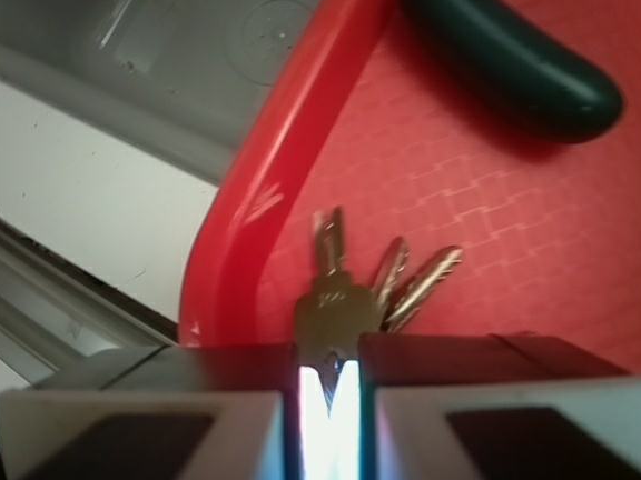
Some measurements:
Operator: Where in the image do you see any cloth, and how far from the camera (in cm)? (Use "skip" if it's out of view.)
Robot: skip
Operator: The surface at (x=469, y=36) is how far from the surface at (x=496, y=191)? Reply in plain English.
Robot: Estimated: 4.3 cm.
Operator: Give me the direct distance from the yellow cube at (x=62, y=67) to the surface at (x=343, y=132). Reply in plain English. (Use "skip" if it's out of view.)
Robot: skip
